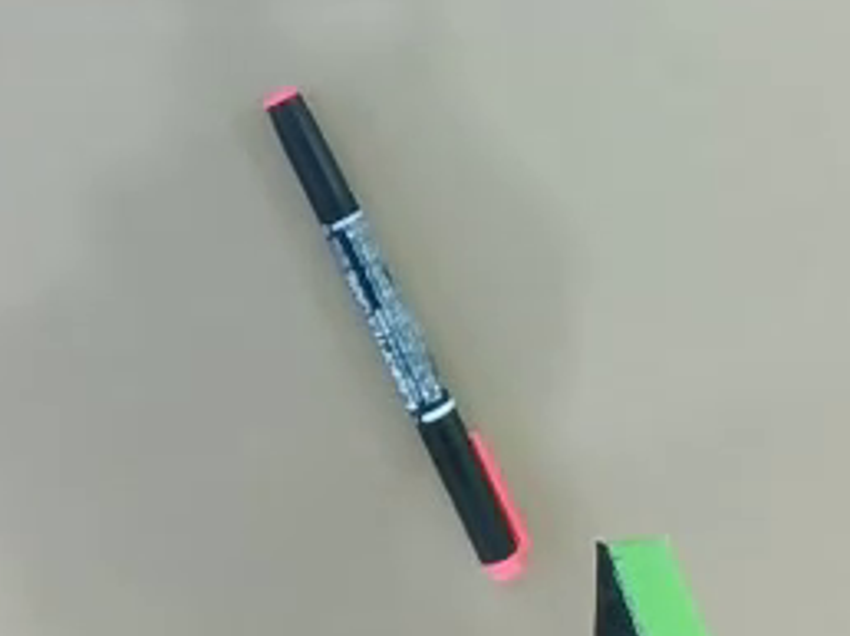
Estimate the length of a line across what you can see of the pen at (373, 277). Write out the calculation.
Actual size ~ 13.6 cm
Edges: (281, 89), (517, 571)
Size in pixels = sqrt((517 - 281)**2 + (571 - 89)**2) = 537 px
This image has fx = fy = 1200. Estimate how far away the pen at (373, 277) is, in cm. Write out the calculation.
Distance = focal length * actual size / size in pixels = 1200 * 13.6 / 537 = 30.4 cm
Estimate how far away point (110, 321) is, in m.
0.302
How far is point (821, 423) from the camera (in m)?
0.295
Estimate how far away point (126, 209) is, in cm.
29.8
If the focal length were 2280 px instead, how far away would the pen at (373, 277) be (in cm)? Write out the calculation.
Distance = focal length * actual size / size in pixels = 2280 * 13.6 / 537 = 57.7 cm
